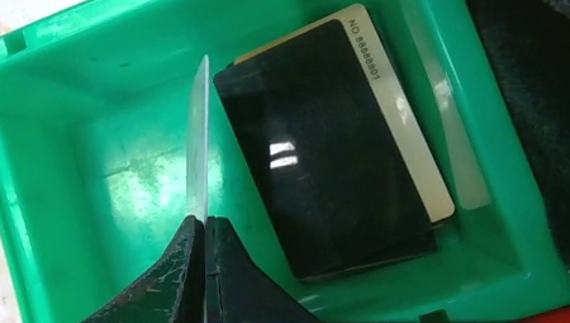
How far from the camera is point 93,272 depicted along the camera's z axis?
21.9cm

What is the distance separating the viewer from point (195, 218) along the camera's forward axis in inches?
5.72

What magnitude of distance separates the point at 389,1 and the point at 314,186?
0.070m

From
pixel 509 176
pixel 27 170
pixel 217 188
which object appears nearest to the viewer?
pixel 509 176

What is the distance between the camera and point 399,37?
19.2 centimetres

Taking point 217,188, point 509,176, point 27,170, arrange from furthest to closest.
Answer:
point 217,188, point 27,170, point 509,176

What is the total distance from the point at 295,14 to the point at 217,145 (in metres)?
0.063

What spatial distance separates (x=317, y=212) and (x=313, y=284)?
28 mm

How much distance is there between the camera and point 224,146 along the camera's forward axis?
8.87 inches

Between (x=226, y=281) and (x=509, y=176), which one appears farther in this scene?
(x=509, y=176)

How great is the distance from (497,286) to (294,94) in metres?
0.101

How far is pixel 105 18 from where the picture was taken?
15.5 centimetres

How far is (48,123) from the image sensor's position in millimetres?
221

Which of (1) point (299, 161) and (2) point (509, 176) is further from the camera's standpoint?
(1) point (299, 161)

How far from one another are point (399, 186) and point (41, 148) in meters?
0.141

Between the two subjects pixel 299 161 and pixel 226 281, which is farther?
pixel 299 161

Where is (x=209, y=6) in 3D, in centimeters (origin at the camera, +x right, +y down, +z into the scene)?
(-2.4, -4.8, 16.7)

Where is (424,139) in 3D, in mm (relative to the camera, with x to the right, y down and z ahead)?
(52, -8, 213)

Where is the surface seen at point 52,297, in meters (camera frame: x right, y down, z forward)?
(-0.085, 0.049, 0.191)

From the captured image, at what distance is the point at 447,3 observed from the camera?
143 millimetres

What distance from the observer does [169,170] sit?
23.1 cm

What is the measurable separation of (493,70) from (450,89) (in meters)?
0.011

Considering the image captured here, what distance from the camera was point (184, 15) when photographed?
16.6 cm
